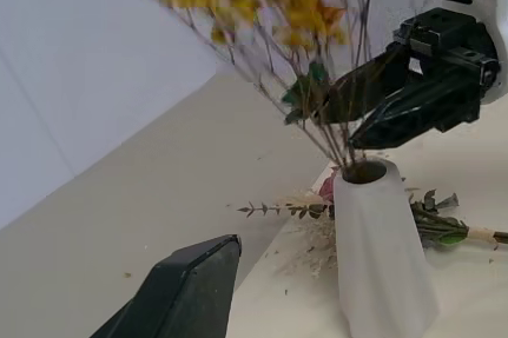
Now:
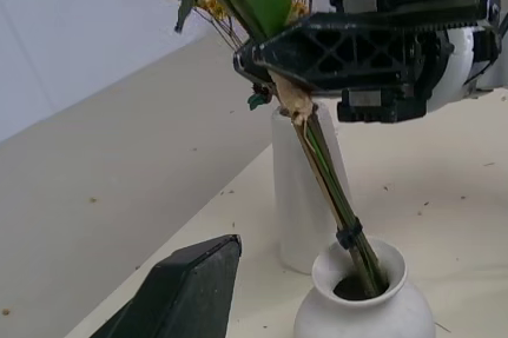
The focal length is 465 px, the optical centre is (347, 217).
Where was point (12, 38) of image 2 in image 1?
[24, 105]
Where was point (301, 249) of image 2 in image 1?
[373, 324]
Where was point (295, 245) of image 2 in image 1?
[366, 321]
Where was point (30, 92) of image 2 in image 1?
[46, 158]
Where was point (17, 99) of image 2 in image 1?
[34, 167]
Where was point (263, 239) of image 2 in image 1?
[322, 309]
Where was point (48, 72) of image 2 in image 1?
[64, 135]
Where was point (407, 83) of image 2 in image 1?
moved
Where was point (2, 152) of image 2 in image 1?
[24, 226]
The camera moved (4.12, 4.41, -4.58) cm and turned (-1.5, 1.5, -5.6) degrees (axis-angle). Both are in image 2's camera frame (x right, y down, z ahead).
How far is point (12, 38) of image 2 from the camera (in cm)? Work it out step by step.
Match in image 1: (24, 105)
Lens distortion: too large to triangulate
Depth by eye ~ 63.5 cm
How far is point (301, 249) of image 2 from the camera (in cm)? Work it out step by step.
Match in image 1: (373, 324)
Lens distortion: small
With the camera's turn undone = (373, 324) rotated by (1.5, -1.5, 5.6) degrees = (351, 313)
Parallax in y = 313 - 249 = 64 px
Pixels from centre = 313 - 217 = 96 px
Depth = (focal length * move down - pixels from centre * move ahead) / parallax = (465 * 4.41 - 96 * (-4.58)) / 64 = (2050.65 - (-439.68)) / 64 = 2490.33 / 64 = 38.9 cm
